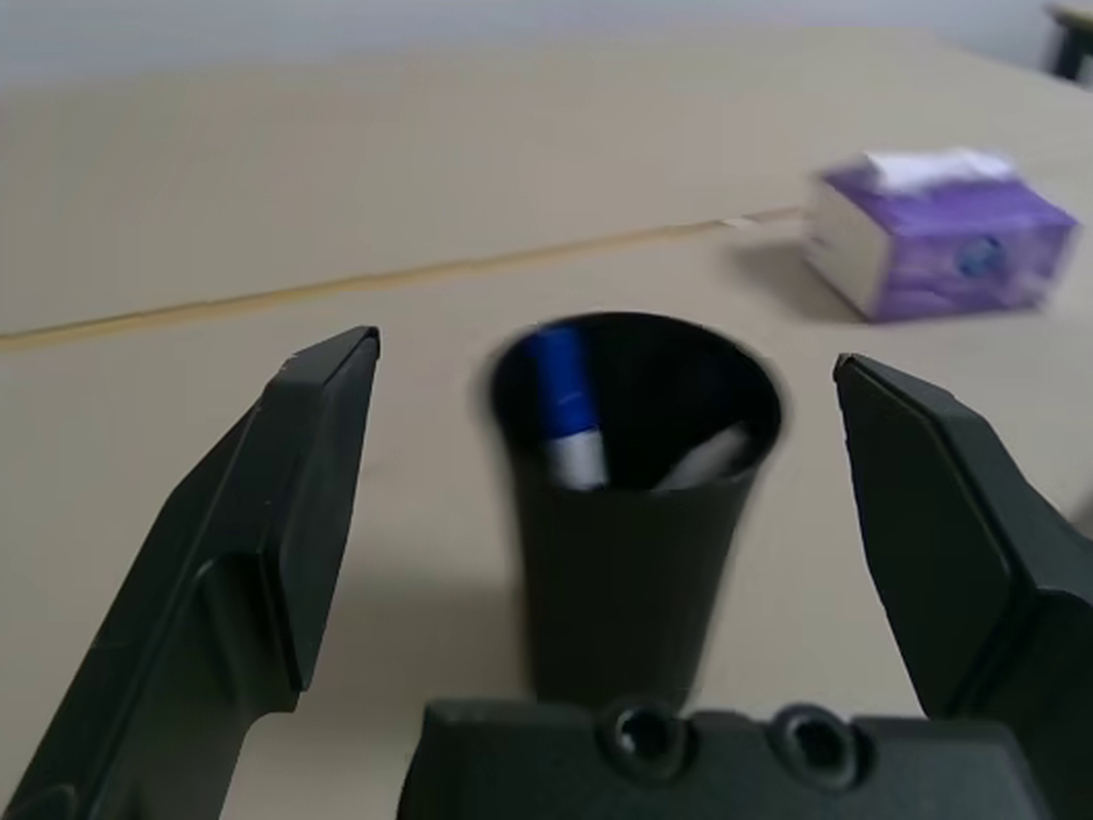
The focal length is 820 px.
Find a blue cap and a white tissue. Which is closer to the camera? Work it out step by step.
Blue cap: pixel (558, 350), depth ≈ 24.7 cm
White tissue: pixel (897, 170), depth ≈ 46.7 cm
Comparison: 24.7 < 46.7
Closer: blue cap
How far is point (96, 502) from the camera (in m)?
0.351
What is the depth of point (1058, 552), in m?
0.080
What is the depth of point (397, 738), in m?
0.262
